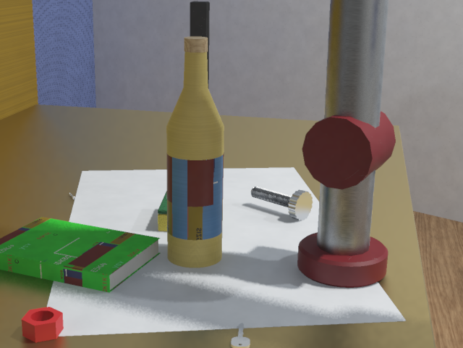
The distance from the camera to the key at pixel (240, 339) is 0.782 m.
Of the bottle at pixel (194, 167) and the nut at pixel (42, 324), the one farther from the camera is the bottle.
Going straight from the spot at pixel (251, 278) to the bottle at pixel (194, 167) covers 0.162 m.
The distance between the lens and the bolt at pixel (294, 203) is 1.129 m.
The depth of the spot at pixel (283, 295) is 0.893 m.
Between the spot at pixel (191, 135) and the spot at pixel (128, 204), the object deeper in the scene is the spot at pixel (128, 204).
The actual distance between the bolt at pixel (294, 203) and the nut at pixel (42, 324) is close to 0.482 m.
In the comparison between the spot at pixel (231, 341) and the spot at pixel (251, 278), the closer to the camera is the spot at pixel (231, 341).
